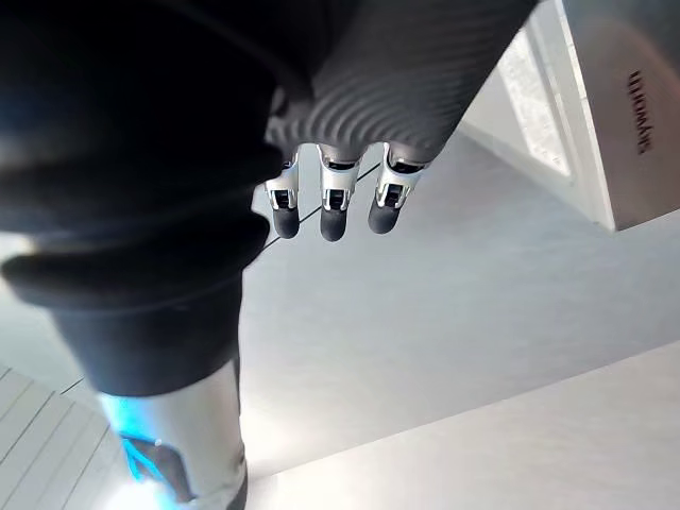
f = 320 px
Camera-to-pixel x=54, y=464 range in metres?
1.302 meters
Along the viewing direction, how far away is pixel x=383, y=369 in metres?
1.282 meters
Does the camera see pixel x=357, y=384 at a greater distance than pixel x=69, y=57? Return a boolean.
True
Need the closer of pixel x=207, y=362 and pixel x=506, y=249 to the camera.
Pixel x=207, y=362
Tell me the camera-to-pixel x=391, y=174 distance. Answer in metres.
0.147 meters
